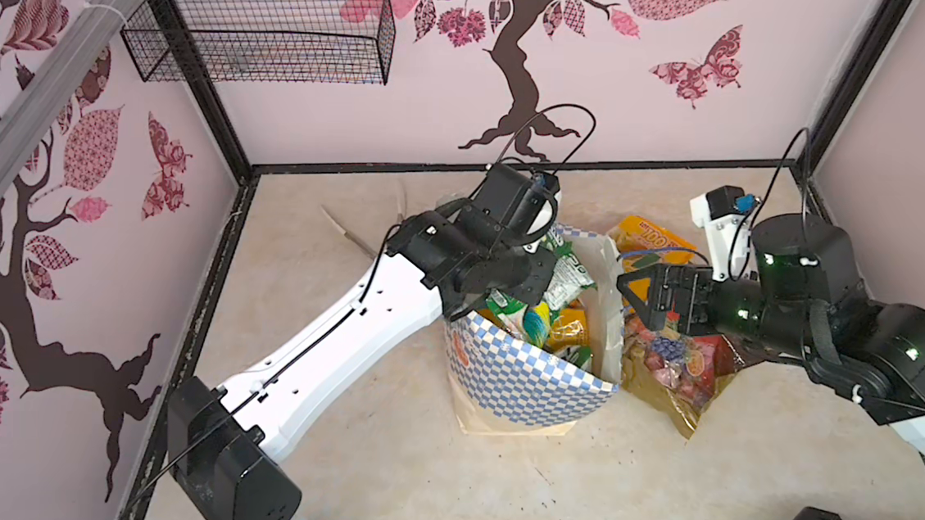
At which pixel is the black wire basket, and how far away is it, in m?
(245, 35), 1.241 m
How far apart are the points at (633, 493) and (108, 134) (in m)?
0.914
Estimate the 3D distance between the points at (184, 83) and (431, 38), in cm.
45.0
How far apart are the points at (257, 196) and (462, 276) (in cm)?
83.6
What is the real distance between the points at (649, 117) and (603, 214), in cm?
20.3
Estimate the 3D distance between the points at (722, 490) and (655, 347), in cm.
21.3
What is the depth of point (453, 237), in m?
0.530
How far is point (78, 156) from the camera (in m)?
0.802
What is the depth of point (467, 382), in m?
0.817
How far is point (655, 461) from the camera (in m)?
0.869
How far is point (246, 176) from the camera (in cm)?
124.9
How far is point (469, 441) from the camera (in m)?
0.886
